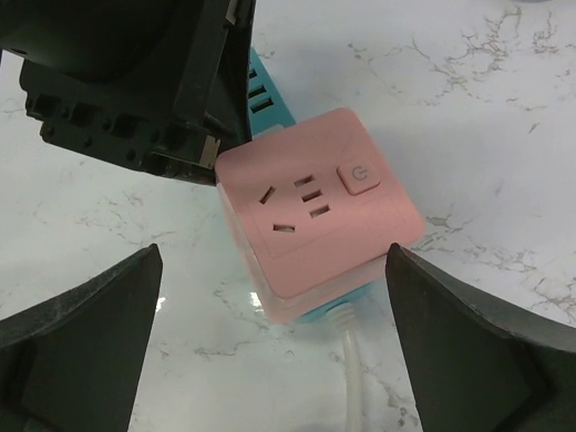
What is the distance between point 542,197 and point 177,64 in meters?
0.215

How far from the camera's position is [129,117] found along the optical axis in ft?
0.412

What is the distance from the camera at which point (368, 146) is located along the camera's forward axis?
0.161m

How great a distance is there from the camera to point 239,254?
0.244 metres

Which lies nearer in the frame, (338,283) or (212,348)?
(338,283)

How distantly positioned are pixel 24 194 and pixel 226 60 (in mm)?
179

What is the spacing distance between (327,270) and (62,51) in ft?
0.331

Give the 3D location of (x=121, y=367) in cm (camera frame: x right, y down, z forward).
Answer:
(-4.4, 4.0, 11.4)

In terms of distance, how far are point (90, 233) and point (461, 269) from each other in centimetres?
21.2

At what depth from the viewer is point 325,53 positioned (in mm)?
281

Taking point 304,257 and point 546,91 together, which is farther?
point 546,91

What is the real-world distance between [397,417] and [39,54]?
211 millimetres

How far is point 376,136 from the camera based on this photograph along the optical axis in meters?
0.260

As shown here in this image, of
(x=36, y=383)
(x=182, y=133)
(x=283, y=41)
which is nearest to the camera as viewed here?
(x=36, y=383)

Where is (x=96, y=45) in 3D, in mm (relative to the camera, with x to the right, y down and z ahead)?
(-49, -44, 108)

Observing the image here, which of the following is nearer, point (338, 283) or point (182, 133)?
point (182, 133)

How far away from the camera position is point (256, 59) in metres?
0.243

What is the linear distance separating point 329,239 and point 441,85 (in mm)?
169

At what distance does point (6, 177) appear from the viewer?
0.271 metres

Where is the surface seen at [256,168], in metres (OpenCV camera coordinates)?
(-0.012, -0.017, 0.159)

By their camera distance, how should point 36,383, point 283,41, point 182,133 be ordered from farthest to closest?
point 283,41
point 182,133
point 36,383

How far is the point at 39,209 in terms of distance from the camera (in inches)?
10.33

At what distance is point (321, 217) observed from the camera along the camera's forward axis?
0.152 metres
